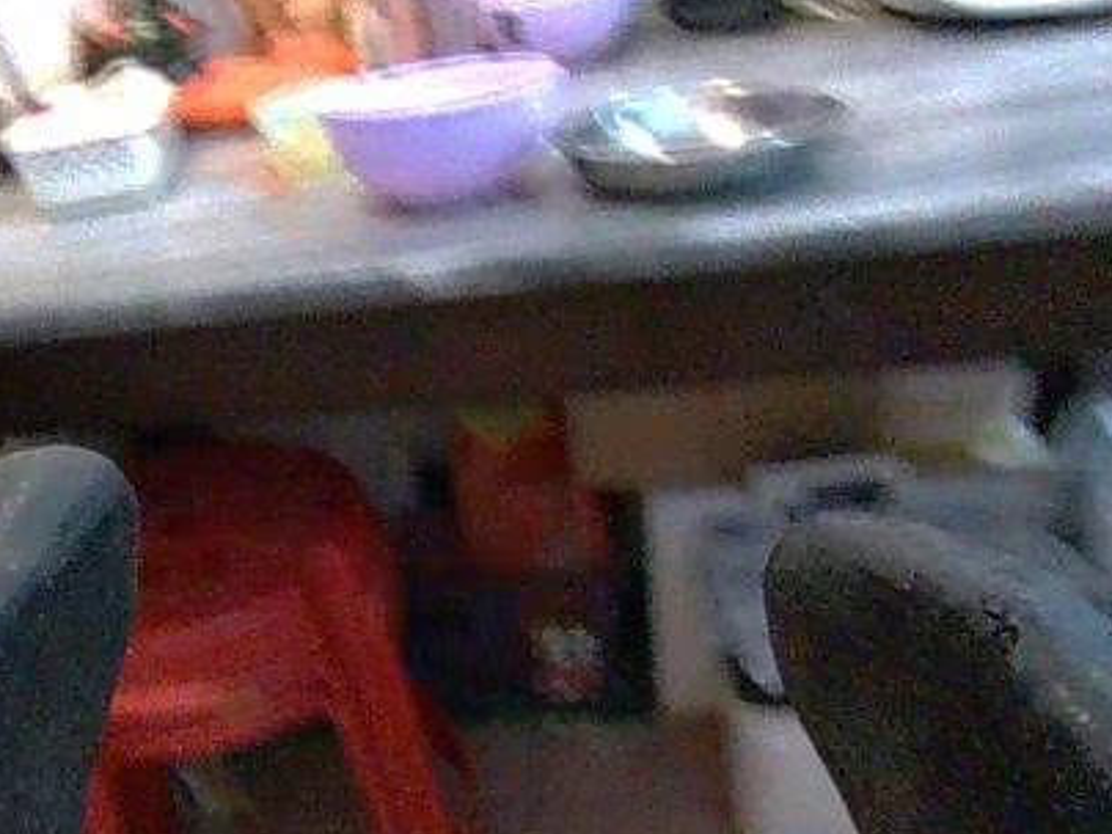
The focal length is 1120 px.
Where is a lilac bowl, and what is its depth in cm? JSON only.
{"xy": [433, 130], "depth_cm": 57.9}
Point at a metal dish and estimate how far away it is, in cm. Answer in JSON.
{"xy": [697, 127], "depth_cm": 64.6}
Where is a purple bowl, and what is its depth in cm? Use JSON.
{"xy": [568, 17], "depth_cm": 92.4}
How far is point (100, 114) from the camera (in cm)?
78.8
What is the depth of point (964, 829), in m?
0.076
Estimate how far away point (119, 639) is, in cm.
9.9
